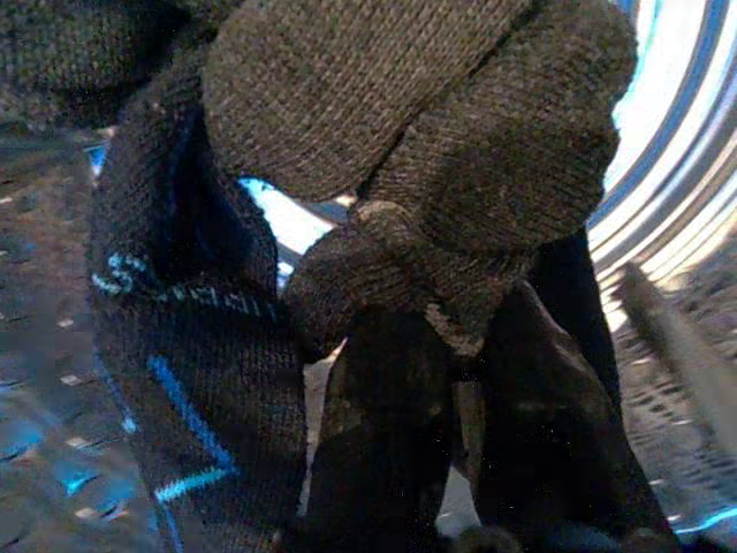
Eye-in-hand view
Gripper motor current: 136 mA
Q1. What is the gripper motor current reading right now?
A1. 136 mA

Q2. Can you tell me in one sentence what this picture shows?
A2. A close-up of dark knitted socks, one with blue markings, held by black gripper fingers in front of a shiny, perforated metal surface that looks like the inside of a drum.

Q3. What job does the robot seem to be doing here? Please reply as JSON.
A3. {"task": "handling socks, apparently loading or unloading a washer or dryer drum"}

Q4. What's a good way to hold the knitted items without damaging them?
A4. Pinch the fabric gently, without snagging it.

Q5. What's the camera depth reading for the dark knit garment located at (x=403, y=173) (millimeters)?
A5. 58 mm.

